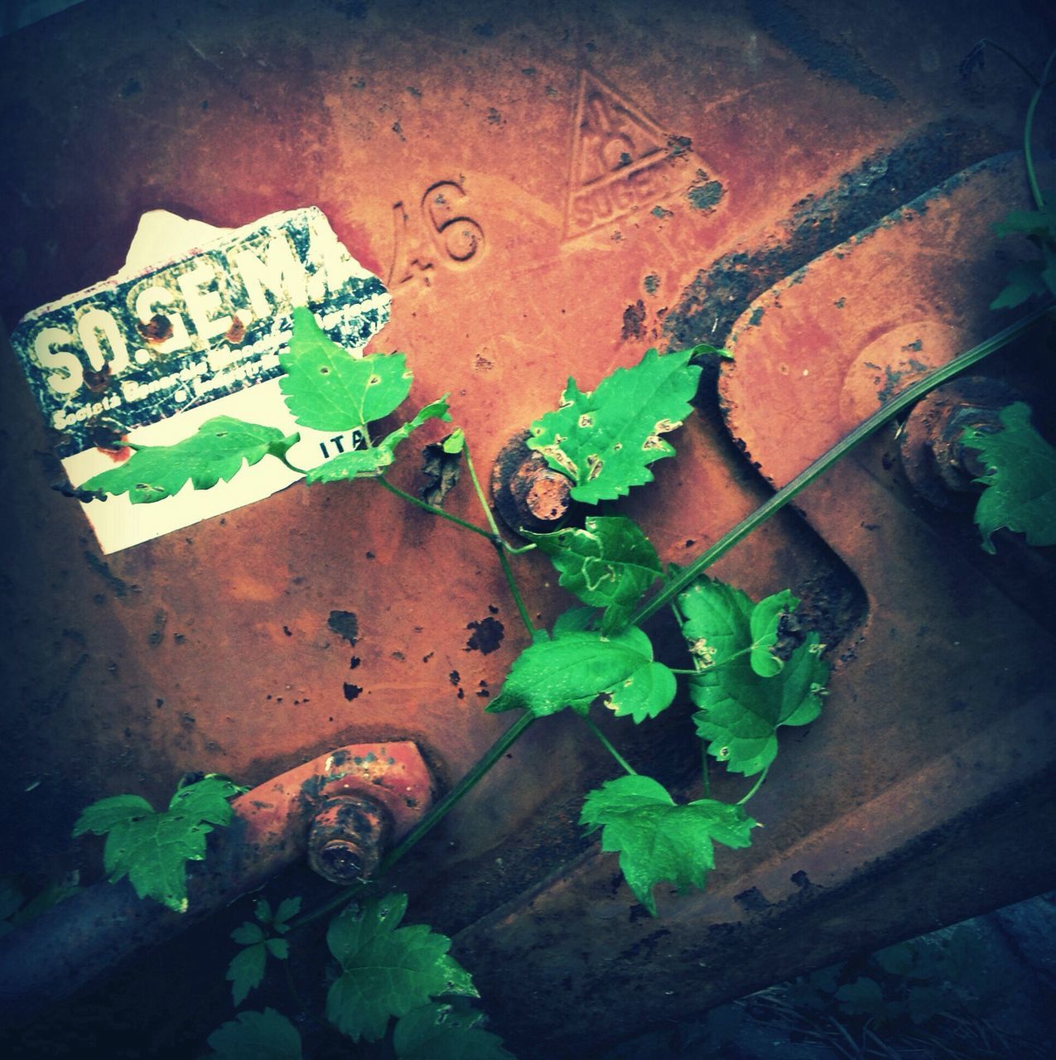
In this picture, how far from the camera is the serrated green leaf seen at (191,460)?
around 25.0 cm
Camera distance of the second rusty bolt seen at (528,489)?
around 26.5 cm
What's the z-distance of the thin green stem seen at (430,817) from the camera?
around 27.4 cm
